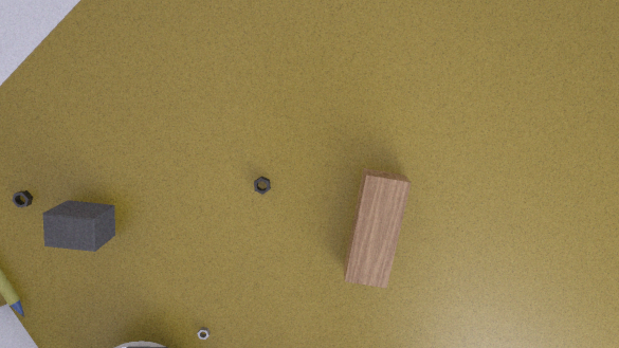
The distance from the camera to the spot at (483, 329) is 39.2 cm.
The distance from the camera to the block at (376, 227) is 34.6 cm.
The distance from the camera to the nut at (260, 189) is 36.2 cm.
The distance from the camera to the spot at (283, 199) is 36.8 cm.
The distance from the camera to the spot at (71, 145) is 36.2 cm.
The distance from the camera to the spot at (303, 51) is 33.8 cm.
